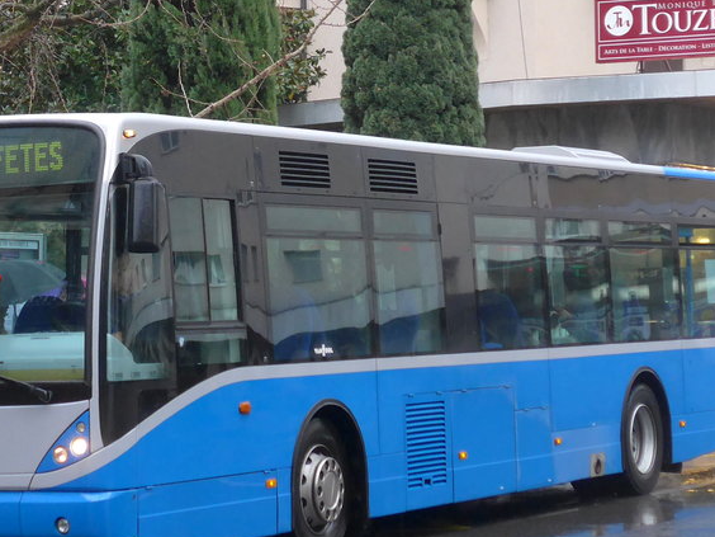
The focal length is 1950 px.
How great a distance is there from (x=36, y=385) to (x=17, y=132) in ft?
5.05

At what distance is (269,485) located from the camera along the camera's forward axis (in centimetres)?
1226

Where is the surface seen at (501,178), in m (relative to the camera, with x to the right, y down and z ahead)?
(1.11, -0.70, 15.24)

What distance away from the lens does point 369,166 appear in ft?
44.4

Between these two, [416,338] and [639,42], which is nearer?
[416,338]

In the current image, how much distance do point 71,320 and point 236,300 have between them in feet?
4.45

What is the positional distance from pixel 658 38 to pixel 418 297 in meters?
15.9

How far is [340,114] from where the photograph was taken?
1113 inches

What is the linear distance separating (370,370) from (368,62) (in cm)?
1258

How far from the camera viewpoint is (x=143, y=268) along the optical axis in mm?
11146

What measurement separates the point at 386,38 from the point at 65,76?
422 cm

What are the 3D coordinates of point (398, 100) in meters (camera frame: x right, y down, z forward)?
(0.53, -2.16, 25.21)

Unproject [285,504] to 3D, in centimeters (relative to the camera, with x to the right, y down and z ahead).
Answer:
(-46, 149, 1240)

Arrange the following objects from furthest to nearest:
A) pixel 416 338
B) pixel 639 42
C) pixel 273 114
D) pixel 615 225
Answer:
1. pixel 639 42
2. pixel 273 114
3. pixel 615 225
4. pixel 416 338

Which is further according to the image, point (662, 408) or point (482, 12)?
point (482, 12)

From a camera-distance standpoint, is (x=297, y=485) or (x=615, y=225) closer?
(x=297, y=485)

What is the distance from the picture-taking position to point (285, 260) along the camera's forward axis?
491 inches

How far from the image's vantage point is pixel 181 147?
1167 cm

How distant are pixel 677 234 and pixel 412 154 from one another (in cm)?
470

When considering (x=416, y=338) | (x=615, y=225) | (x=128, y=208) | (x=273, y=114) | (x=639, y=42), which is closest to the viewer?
(x=128, y=208)

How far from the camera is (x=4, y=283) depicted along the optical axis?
36.6ft

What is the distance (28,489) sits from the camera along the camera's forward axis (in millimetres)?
10952

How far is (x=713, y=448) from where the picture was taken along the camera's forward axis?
61.2ft
